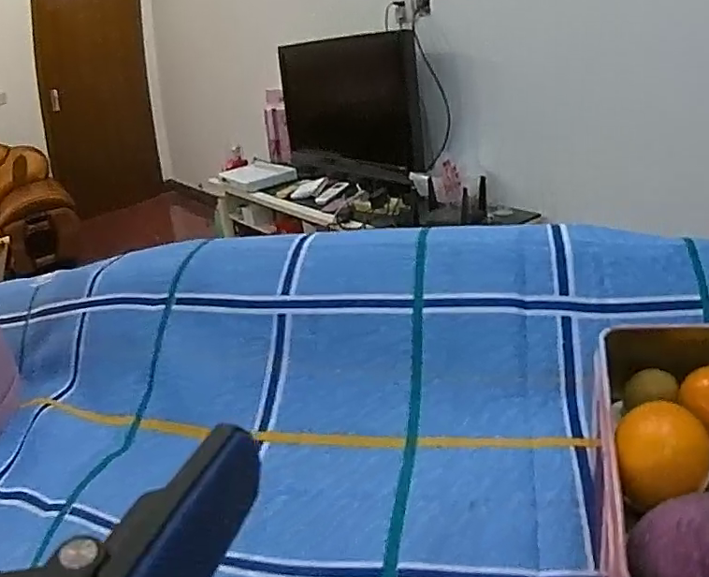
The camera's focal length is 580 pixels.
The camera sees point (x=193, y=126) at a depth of 3.649 m.
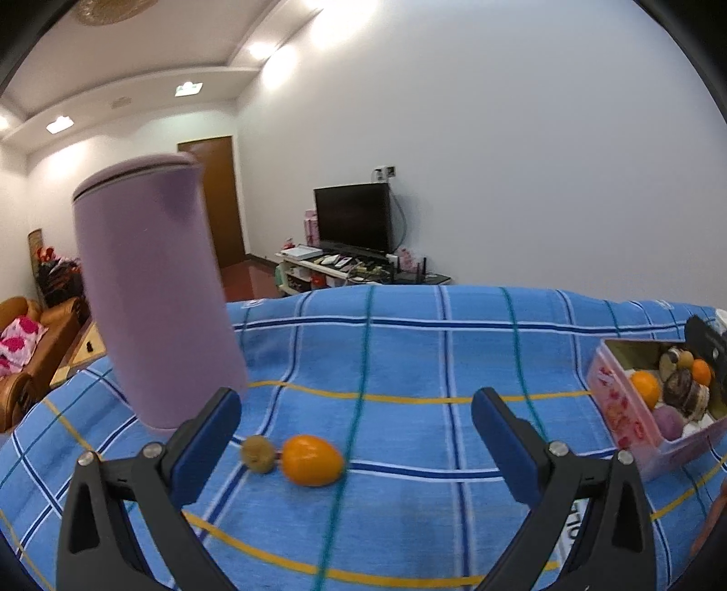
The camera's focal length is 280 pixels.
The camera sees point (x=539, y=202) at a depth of 1.018 m.
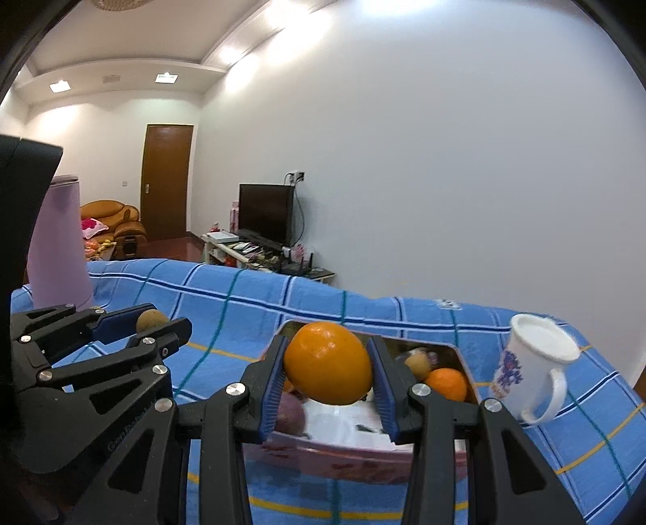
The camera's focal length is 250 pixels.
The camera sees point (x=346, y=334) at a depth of 0.105 m.
